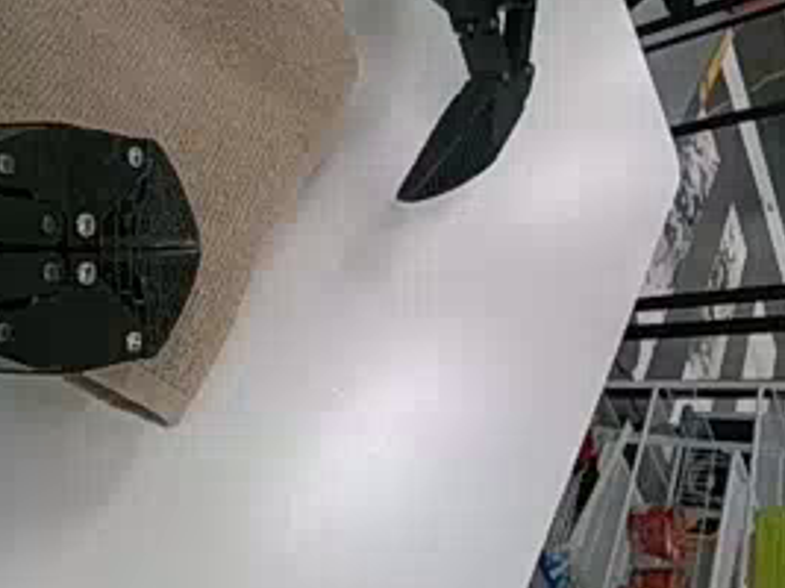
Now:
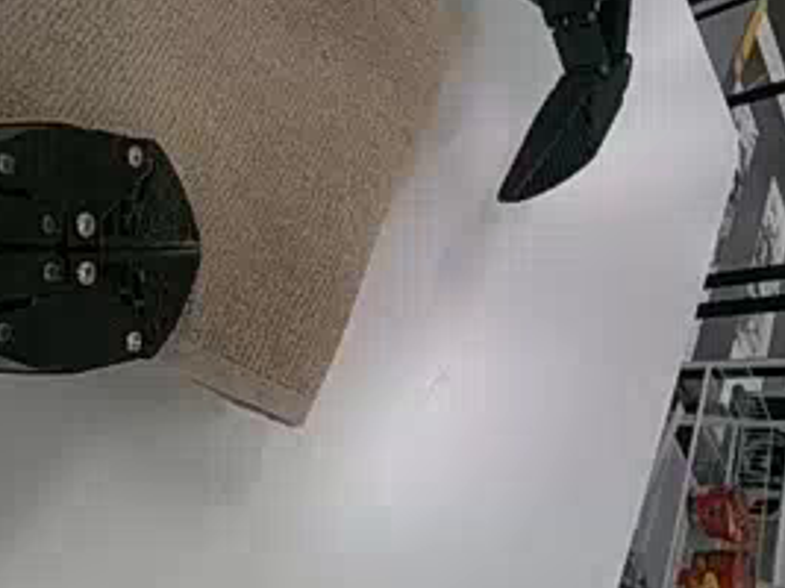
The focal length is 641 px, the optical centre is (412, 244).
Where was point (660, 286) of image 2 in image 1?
[586, 305]
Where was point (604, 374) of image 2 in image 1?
[520, 390]
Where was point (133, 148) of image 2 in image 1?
on the gripper
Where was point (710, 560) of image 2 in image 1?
[647, 577]
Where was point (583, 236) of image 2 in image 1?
[507, 253]
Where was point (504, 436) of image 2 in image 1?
[407, 448]
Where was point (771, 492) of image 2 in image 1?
[711, 512]
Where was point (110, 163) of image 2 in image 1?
on the gripper
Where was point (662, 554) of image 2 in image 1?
[602, 571]
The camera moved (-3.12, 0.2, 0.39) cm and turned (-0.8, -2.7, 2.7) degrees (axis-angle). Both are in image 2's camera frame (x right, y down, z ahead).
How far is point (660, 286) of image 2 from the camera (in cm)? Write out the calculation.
Same point in image 1: (586, 305)
Lens distortion: small
With the camera's turn undone = (586, 305) rotated by (0.8, 2.7, -2.7) degrees = (621, 288)
Disparity in x = 621 - 660 = -39 px
Pixels from centre = 621 - 412 = 209 px
Depth = (focal length * move right - pixels from centre * move ahead) / disparity = (641 * (-3.12) - 209 * 0.39) / (-39) = (-1999.92 - 81.51) / (-39) = -2081.43 / (-39) = 53.4 cm
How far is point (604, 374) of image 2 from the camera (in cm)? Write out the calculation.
Same point in image 1: (520, 390)
Lens distortion: small
With the camera's turn undone = (520, 390) rotated by (0.8, 2.7, -2.7) degrees = (558, 376)
Disparity in x = 558 - 604 = -46 px
Pixels from centre = 558 - 412 = 146 px
Depth = (focal length * move right - pixels from centre * move ahead) / disparity = (641 * (-3.12) - 146 * 0.39) / (-46) = (-1999.92 - 56.94) / (-46) = -2056.86 / (-46) = 44.7 cm
